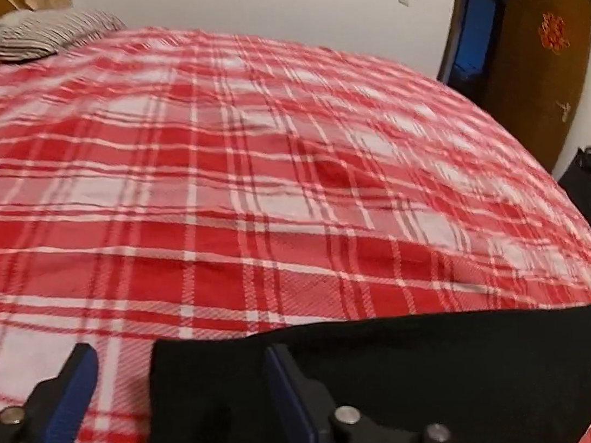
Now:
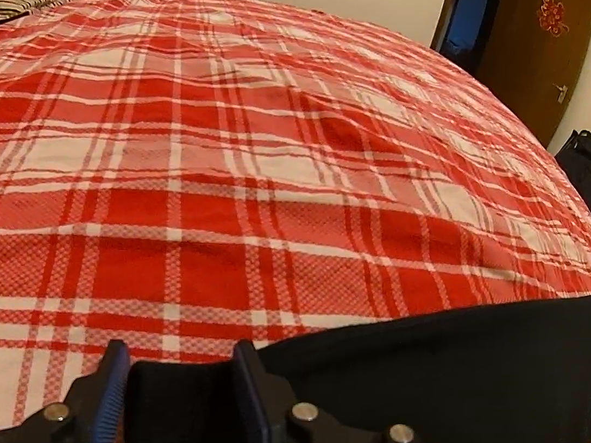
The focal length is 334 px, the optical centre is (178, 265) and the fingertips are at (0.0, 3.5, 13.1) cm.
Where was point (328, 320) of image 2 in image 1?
[306, 319]
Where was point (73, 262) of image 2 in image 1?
[114, 274]
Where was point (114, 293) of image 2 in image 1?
[145, 297]
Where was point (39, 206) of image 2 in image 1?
[85, 232]
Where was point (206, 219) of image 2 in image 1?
[214, 244]
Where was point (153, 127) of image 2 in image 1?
[174, 170]
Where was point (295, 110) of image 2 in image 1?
[292, 154]
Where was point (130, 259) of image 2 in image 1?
[157, 273]
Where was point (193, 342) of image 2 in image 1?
[202, 332]
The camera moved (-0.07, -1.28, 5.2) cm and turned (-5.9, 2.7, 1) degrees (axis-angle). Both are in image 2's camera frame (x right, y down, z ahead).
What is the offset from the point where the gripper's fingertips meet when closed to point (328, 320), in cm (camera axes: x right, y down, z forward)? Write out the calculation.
In image 1: (306, 319)
Lens distortion: large, but it mostly cancels out here
Without the rotation = (306, 319) rotated by (5.9, -2.7, -1) degrees = (288, 282)
Disparity in x = 288 − 328 = -40 px
Pixels from centre = 288 − 178 = 110 px
Depth = (focal length × move right − pixels from centre × move ahead) ÷ disparity = (334 × (-0.07) − 110 × 5.2) ÷ (-40) = (-23.38 − 572) ÷ (-40) = -595.38 ÷ (-40) = 14.9 cm
Right of the camera ≈ 7.3 cm
Down from the camera ≈ 2.6 cm
Offset = (right, down, depth) − fingertips = (7.3, 2.6, 14.9) − (0.0, 3.5, 13.1) = (7.3, -0.9, 1.8) cm
If I closed now, would that point be between the fingertips? no
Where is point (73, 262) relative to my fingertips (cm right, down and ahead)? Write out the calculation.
In image 1: (114, 274)
Lens distortion: too large to triangulate
Depth by eye ≈ 14.7 cm
Right of the camera ≈ -4.8 cm
Down from the camera ≈ -0.1 cm
Offset = (right, down, depth) − fingertips = (-4.8, -0.1, 14.7) − (0.0, 3.5, 13.1) = (-4.8, -3.6, 1.6) cm
If I closed now, would that point be between the fingertips? no
